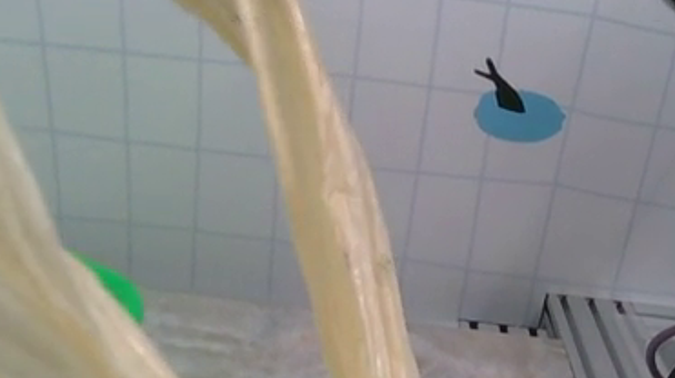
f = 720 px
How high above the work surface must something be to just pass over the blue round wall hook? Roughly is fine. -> Its top is 0.21 m up.
